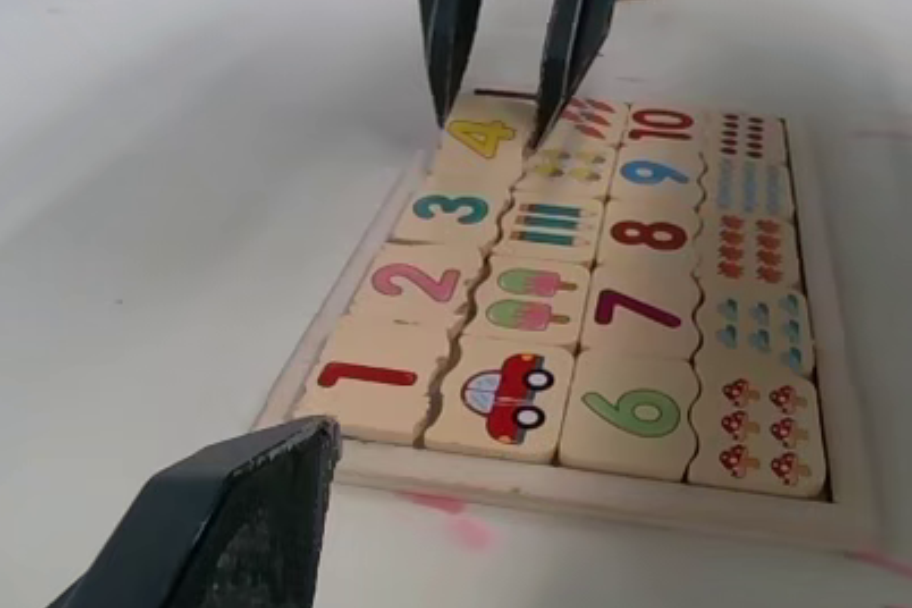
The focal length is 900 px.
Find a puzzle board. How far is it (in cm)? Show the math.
Location: (590, 325)
Opposite edges: (346, 271), (843, 338)
Size in the image = √((843 − 346)² + (338 − 271)²) = 501 px
Physical size ≈ 13.0 cm
Distance from the camera = focal length × physical size ÷ size in the image = 900 × 13.0 ÷ 501 = 23.4 cm
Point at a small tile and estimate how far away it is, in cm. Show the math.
Location: (627, 427)
Opposite edges: (568, 409), (687, 422)
Size in the image = √((687 − 568)² + (422 − 409)²) = 120 px
Physical size ≈ 2.6 cm
Distance from the camera = focal length × physical size ÷ size in the image = 900 × 2.6 ÷ 120 = 19.5 cm
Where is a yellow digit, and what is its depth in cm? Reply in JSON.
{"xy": [484, 139], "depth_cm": 30.0}
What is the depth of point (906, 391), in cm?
21.4
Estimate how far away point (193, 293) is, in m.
0.228
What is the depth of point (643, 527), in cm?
17.6
